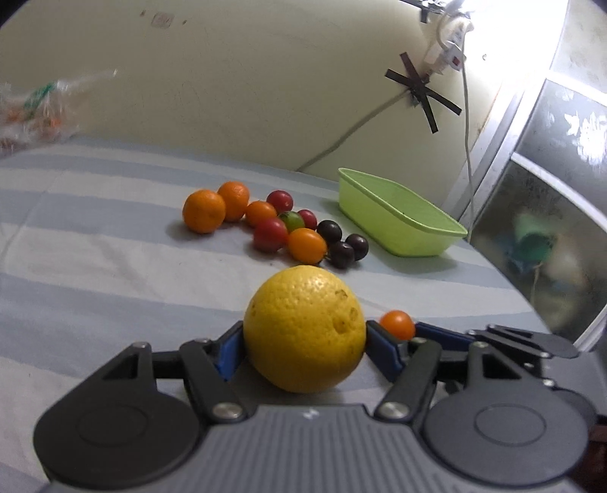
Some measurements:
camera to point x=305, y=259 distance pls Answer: Relative to the camera, point x=305, y=259 sits at a depth of 244 mm.
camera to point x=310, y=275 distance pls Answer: Relative to the camera, point x=310, y=275 sits at a depth of 130 mm.
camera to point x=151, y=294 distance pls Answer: Relative to the camera, point x=151, y=294 sits at a depth of 164 mm.
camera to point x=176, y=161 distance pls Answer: Relative to the camera, point x=176, y=161 sits at a depth of 358 mm.
